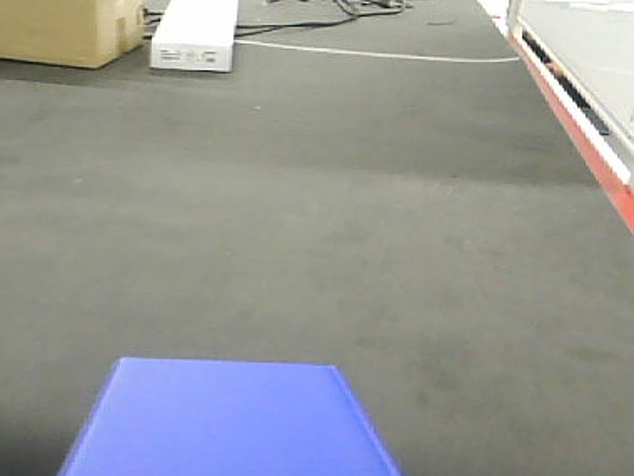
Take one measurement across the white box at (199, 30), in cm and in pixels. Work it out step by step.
Physical size ≈ 13.7 cm
Edges: (159, 27), (234, 33)
Size in pixels = √((234 - 159)² + (33 - 27)²) = 75 px
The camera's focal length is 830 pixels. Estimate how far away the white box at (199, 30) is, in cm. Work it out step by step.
Distance from the camera = focal length · physical size / size in pixels = 830 · 13.7 / 75 = 151.6 cm
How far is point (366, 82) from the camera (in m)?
1.409
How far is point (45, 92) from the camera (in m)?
1.254
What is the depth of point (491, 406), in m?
0.575
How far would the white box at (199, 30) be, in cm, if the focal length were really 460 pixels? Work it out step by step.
Distance from the camera = focal length · physical size / size in pixels = 460 · 13.7 / 75 = 84.0 cm
